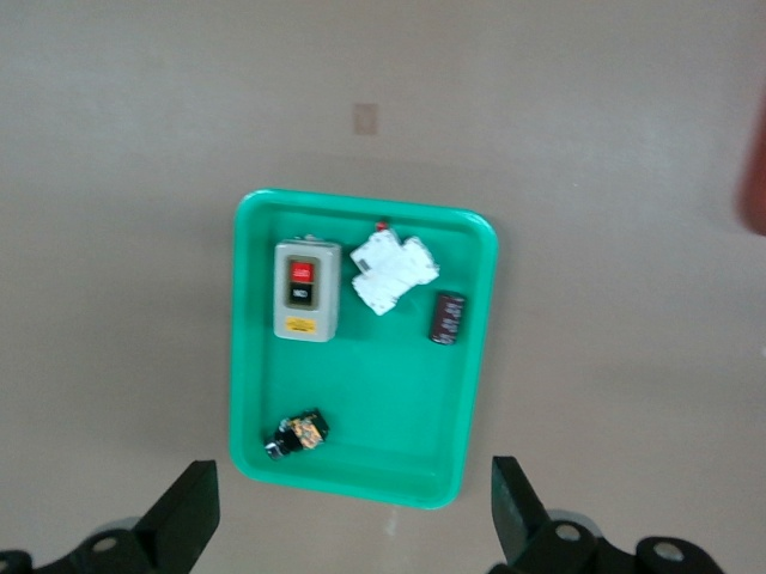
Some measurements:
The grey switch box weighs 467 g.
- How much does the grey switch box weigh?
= 467 g
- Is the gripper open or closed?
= The gripper is open, with its two fingers wide apart.
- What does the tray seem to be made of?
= Green plastic
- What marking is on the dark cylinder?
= It has small, pale lettering printed on it.
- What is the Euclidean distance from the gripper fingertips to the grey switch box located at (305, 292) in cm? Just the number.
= 29.9
